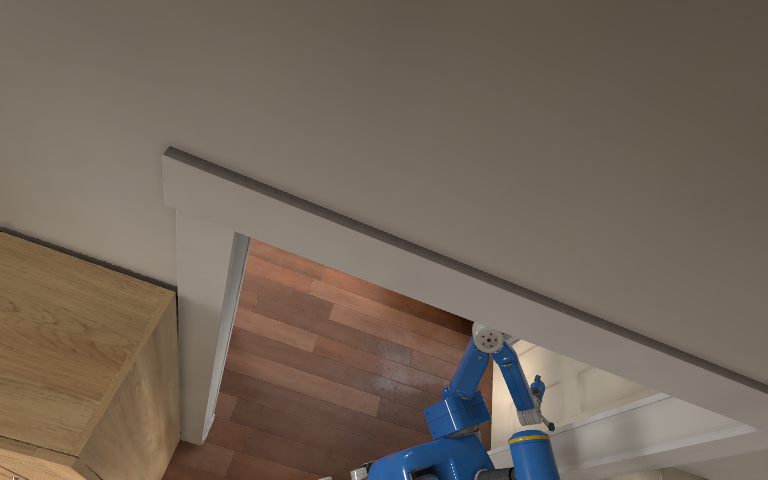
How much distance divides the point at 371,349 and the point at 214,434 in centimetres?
115.0

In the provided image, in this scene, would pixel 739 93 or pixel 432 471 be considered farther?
pixel 432 471

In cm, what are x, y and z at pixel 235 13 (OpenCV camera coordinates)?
(-18.0, -27.4, 52.3)

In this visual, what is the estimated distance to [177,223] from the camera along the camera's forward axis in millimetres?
841

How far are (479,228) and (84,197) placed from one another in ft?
2.56

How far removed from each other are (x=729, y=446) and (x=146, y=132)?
60.63 inches

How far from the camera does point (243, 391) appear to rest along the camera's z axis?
268.8 cm

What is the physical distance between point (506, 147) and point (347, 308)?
2.79 m

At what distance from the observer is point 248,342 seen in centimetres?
286.7

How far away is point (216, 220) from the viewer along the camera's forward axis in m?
0.81

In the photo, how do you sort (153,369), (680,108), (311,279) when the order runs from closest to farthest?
(680,108), (153,369), (311,279)

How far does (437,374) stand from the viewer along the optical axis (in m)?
3.23

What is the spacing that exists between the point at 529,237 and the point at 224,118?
0.52m

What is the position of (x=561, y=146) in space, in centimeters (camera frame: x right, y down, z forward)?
(23.7, -12.5, 57.7)

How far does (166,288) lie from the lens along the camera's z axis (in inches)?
43.59

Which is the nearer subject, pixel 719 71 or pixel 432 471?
pixel 719 71

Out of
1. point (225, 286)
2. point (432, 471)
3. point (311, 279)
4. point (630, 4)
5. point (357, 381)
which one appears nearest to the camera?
point (630, 4)

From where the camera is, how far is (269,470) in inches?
98.47

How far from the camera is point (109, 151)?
0.75 metres

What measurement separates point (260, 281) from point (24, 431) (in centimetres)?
233.2

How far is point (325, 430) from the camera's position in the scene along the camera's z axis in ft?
8.96

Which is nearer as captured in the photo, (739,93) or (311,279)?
(739,93)

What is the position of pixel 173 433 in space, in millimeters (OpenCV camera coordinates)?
(-1002, 921, 2060)
